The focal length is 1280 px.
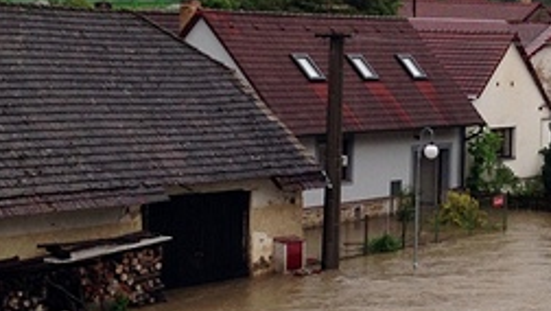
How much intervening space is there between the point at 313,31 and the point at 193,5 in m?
3.25

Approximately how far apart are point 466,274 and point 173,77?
701cm

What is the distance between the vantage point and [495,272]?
1015 inches

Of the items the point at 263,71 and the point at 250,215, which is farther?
the point at 263,71

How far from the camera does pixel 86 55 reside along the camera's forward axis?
80.4 feet

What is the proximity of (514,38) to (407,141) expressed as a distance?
6799 mm

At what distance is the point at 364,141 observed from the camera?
31473 millimetres

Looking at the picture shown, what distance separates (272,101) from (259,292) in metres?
7.13

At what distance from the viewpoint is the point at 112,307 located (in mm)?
21165

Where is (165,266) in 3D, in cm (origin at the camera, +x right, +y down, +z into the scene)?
(-201, 202, 2351)

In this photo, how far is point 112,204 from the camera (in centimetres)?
2126

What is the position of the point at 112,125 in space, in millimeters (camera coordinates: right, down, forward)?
(-2873, -513, 23024)

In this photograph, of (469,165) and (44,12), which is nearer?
(44,12)

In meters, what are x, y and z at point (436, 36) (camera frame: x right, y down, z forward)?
(4.75, -3.51, 38.01)

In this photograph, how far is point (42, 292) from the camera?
2035 centimetres

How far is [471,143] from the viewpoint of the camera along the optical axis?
34.8 metres

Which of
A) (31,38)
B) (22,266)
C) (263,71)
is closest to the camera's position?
(22,266)

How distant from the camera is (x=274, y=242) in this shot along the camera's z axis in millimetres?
25065

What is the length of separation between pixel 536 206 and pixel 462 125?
333cm

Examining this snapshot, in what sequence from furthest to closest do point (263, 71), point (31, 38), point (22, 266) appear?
point (263, 71), point (31, 38), point (22, 266)

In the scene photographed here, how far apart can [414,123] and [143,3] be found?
1820cm

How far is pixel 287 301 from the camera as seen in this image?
74.6 feet

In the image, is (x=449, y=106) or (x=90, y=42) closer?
(x=90, y=42)
